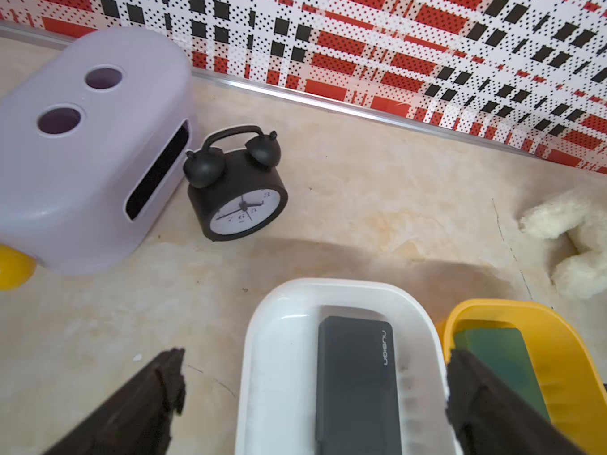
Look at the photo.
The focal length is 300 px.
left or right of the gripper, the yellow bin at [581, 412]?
The answer is right.
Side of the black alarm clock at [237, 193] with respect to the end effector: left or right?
Left for the black alarm clock at [237, 193].
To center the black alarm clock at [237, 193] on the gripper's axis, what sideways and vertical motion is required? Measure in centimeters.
The in-plane displacement from the gripper axis to the black alarm clock at [237, 193] amounts to 6.3 centimeters to the left and 2.6 centimeters down.
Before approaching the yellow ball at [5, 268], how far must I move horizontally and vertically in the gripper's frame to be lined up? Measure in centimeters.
To center the yellow ball at [5, 268] on the tool axis, the gripper moves 20.5 centimeters to the left and 4.3 centimeters down.
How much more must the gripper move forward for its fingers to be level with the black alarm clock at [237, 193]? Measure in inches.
6.5 inches along the approach axis.
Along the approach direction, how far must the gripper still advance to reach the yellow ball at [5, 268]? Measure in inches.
Still 3.8 inches.
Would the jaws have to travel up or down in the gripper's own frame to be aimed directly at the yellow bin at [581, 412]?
For pointing at the yellow bin at [581, 412], the required vertical shift in the gripper's frame is down.
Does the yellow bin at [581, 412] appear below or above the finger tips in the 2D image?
The yellow bin at [581, 412] appears below the finger tips in the 2D image.
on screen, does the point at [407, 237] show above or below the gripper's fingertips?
In the camera image, the point at [407, 237] is above the gripper's fingertips.
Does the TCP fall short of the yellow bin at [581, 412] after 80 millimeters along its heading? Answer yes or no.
Yes
